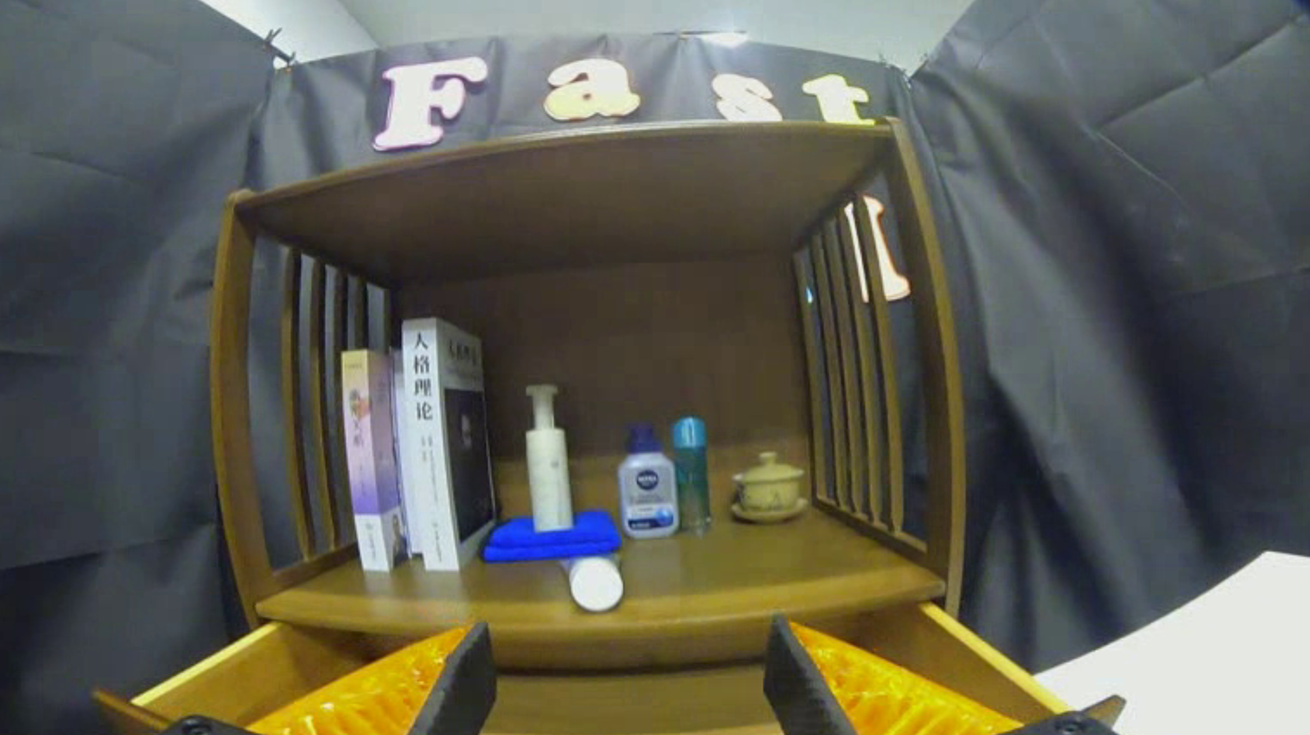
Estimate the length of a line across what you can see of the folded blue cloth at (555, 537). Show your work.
True size ≈ 13.2 cm
Edges: (485, 544), (618, 531)
Size in pixels = sqrt((618 - 485)^2 + (544 - 531)^2) = 134 px
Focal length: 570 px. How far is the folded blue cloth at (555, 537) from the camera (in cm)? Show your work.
Depth = focal length * true size / size in pixels = 570 * 13.2 / 134 = 56.1 cm
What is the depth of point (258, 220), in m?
0.39
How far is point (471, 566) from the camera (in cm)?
50.6
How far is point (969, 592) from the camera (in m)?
1.03
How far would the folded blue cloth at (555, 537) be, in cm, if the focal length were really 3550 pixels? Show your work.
Depth = focal length * true size / size in pixels = 3550 * 13.2 / 134 = 349.7 cm
